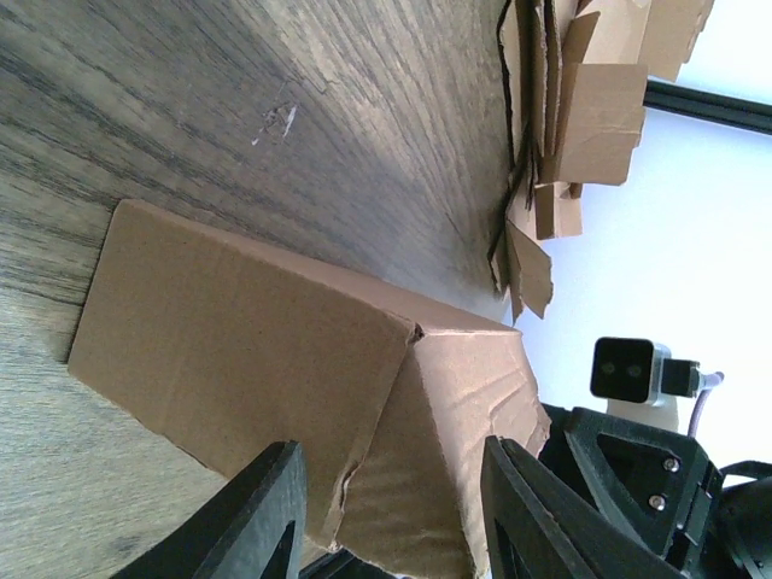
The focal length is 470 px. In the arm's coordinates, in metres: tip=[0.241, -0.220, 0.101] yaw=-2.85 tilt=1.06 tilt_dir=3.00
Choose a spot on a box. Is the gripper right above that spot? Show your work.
Box: pixel (239, 344)
Going straight down, the gripper lands at: (382, 459)
Gap right in the picture ~ 0.005 m, after correcting for the viewing angle (in raw pixels, the point is left of the landing spot)
Gap up in the picture ~ 0.005 m
Picture right, in the arm's axes = (cos(yaw), sin(yaw)) = (cos(-2.85), sin(-2.85)) = (-0.958, -0.287)
Picture up, in the arm's axes = (-sin(yaw), cos(yaw)) = (0.287, -0.958)
Move = gap right * picture right + gap up * picture up = 0.005 * (-0.958, -0.287) + 0.005 * (0.287, -0.958) = (-0.003, -0.006) m
Goal = tip + move = (0.241, -0.220) + (-0.003, -0.006) = (0.238, -0.226) m
Length of the move = sqrt((-0.003)**2 + (-0.006)**2) = 0.007 m
Lined up (within 0.02 m)? 0.007 < 0.02, so yes
